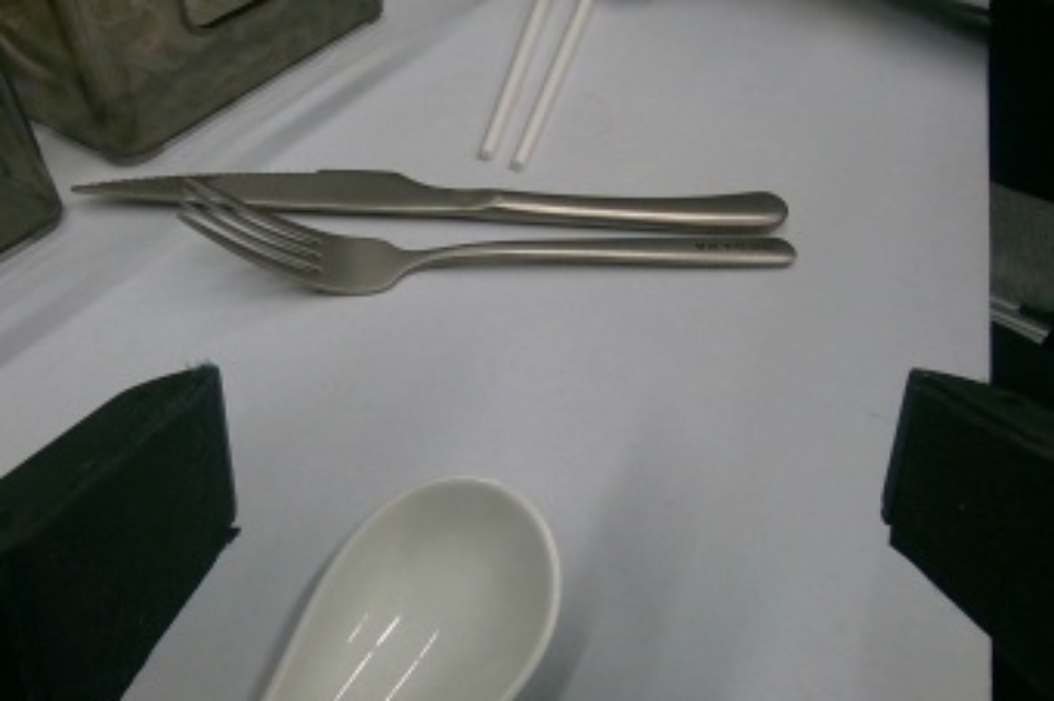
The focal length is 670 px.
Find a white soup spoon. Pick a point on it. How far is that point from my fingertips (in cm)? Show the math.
Where the fingertips would meet: pixel (555, 391), depth: about 11.4 cm
White soup spoon: pixel (421, 603), depth: about 14.1 cm
Ahead = object depth - fingertip depth = 14.1 - 11.4 = 2.7 cm
Right of the fingertips: about -2.6 cm
Down from the fingertips: about 4.7 cm
Straight-line distance = sqrt(ahead^2 + right^2 + down^2) = sqrt(2.7^2 + (-2.6)^2 + 4.7^2) = 6.0 cm
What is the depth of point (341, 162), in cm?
23.5
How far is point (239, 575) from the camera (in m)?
0.14
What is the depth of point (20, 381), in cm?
16.3
